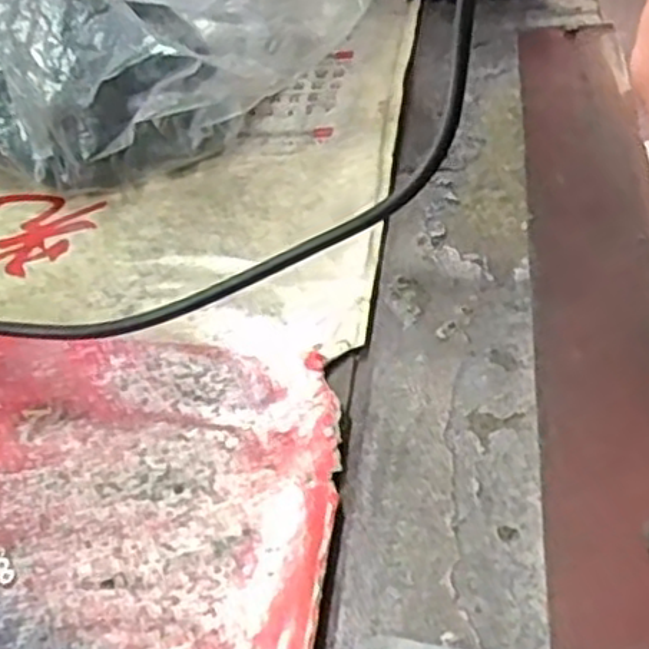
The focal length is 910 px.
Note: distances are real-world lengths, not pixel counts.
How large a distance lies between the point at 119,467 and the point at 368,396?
3.16 inches

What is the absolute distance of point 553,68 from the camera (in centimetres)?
42.0

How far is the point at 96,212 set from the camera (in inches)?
14.64

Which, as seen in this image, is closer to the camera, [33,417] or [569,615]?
[569,615]

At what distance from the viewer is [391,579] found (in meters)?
0.25

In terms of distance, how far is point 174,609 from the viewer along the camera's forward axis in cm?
24.7

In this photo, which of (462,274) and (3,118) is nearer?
(462,274)

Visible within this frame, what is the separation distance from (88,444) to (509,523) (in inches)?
5.07

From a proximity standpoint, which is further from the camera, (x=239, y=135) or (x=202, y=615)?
(x=239, y=135)

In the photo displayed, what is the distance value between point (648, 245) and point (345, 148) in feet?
0.42

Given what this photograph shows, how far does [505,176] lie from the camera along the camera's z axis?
369 millimetres

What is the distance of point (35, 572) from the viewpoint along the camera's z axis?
258 mm

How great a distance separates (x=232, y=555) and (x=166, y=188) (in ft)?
0.58

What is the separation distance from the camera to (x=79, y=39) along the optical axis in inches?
14.34

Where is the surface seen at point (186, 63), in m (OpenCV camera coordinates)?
(-0.053, -0.101, 0.343)

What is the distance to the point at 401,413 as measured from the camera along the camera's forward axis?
0.29 m

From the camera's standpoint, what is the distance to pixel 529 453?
274 millimetres

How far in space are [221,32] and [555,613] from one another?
0.25 meters

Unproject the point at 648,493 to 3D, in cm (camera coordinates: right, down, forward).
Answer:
(8.9, 4.6, 25.9)

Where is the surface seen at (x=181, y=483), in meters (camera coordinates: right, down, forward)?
(-0.042, 0.047, 0.275)

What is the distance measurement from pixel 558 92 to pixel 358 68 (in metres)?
0.10

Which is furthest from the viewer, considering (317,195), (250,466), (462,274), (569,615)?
(317,195)

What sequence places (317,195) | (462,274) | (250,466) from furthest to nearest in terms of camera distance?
(317,195) → (462,274) → (250,466)
